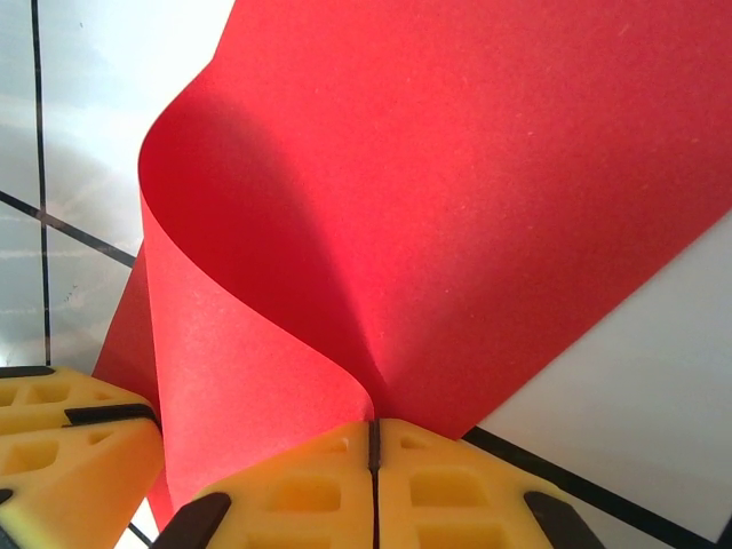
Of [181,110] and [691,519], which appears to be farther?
[181,110]

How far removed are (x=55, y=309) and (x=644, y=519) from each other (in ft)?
0.608

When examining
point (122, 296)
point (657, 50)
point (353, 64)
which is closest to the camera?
point (657, 50)

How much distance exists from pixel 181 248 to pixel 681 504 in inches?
4.06

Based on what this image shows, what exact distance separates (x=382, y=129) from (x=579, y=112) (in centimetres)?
3.2

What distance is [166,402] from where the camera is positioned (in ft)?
0.355

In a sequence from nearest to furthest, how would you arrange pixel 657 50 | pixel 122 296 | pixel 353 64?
pixel 657 50 < pixel 353 64 < pixel 122 296

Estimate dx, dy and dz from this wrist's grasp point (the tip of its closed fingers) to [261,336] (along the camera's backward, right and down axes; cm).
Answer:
(-0.2, -2.4, -2.2)

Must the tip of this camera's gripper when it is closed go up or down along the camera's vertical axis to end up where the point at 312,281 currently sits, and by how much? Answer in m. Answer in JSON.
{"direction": "up", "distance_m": 0.034}

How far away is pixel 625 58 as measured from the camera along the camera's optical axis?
6.2cm

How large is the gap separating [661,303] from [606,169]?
2.1 centimetres

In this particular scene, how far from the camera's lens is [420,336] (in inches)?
3.28

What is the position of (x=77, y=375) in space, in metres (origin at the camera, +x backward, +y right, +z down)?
(-0.143, -0.092, 0.031)

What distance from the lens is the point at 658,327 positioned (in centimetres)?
6.6

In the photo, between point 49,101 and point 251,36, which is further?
point 49,101

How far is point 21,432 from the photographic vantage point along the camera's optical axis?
120 millimetres

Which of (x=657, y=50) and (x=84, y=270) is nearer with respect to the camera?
(x=657, y=50)

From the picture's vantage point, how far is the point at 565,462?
76mm

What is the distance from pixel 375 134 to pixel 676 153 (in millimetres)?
46

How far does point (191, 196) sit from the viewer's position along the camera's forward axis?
0.100 metres

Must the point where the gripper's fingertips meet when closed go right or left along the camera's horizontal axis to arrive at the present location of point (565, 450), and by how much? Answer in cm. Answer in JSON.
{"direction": "right", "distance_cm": 3.2}

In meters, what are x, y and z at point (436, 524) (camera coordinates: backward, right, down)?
(-0.057, 0.009, 0.031)

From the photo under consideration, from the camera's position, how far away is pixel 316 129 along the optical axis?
0.283 ft

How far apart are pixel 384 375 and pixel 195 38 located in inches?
3.46

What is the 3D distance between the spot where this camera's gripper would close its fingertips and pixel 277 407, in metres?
0.022

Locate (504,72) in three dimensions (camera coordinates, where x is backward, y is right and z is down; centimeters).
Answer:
(-6.9, 2.1, -3.2)

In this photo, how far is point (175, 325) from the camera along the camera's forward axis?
0.101 meters
